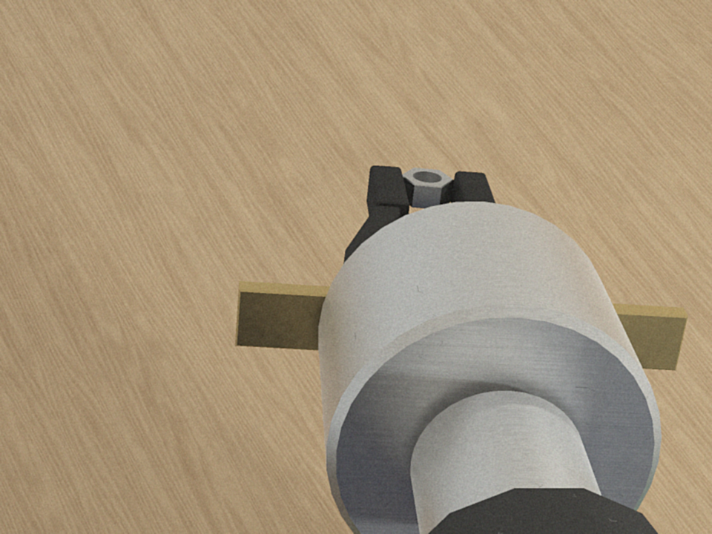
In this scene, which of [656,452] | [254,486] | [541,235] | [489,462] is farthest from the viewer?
[254,486]

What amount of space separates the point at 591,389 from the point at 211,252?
1758 mm

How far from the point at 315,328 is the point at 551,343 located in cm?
8.8

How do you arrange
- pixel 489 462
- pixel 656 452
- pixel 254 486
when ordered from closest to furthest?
pixel 489 462
pixel 656 452
pixel 254 486

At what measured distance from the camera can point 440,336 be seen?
12.82 inches

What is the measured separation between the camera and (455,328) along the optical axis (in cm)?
32.5

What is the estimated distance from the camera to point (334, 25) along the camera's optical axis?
2401 millimetres

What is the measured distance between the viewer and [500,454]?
1.005 feet

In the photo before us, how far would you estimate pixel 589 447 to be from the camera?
34.1 cm

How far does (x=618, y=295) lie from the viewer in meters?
2.079

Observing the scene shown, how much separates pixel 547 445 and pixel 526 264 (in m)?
0.053

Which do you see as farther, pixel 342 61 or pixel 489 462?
pixel 342 61

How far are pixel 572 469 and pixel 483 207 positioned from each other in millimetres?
92

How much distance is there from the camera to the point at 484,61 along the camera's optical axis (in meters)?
2.373

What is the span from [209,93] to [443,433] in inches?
78.57

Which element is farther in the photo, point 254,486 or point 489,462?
point 254,486

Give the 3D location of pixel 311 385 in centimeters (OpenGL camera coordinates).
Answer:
(-6.1, -16.2, -193.8)

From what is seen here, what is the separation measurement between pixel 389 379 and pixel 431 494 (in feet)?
0.102

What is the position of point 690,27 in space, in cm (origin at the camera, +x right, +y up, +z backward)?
(58.3, 41.7, -246.9)

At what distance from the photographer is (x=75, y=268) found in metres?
2.033

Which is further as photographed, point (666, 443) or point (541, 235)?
point (666, 443)

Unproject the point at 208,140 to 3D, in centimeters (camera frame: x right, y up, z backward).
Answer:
(-22.9, 19.7, -221.1)

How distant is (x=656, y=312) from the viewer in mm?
401
